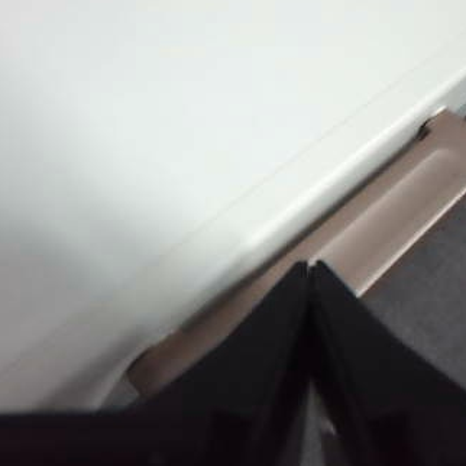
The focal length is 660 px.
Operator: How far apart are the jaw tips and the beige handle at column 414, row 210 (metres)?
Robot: About 0.083 meters from the beige handle at column 414, row 210.
